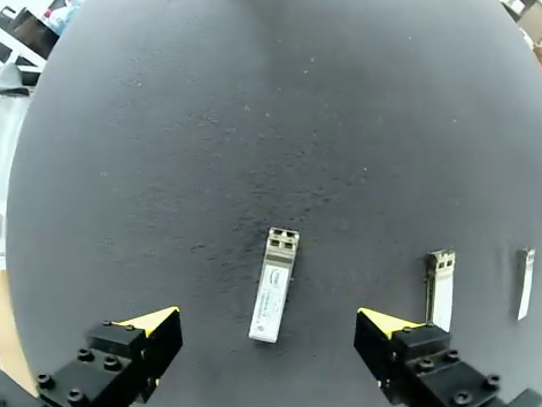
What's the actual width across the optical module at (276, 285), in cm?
1.4cm
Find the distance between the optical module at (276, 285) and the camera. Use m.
0.112m
